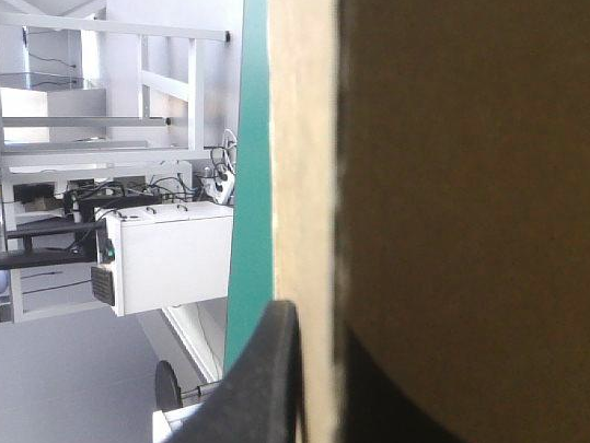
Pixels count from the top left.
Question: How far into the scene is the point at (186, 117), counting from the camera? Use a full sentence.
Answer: From the lens, the point at (186, 117) is about 9.0 ft away.

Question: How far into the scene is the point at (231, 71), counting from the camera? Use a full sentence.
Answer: From the lens, the point at (231, 71) is about 7.6 ft away.

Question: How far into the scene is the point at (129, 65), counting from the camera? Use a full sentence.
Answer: From the lens, the point at (129, 65) is about 10.9 ft away.

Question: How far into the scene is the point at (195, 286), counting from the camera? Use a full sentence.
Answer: From the lens, the point at (195, 286) is about 8.4 ft away.

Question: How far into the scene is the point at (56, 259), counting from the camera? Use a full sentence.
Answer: From the lens, the point at (56, 259) is about 8.3 ft away.

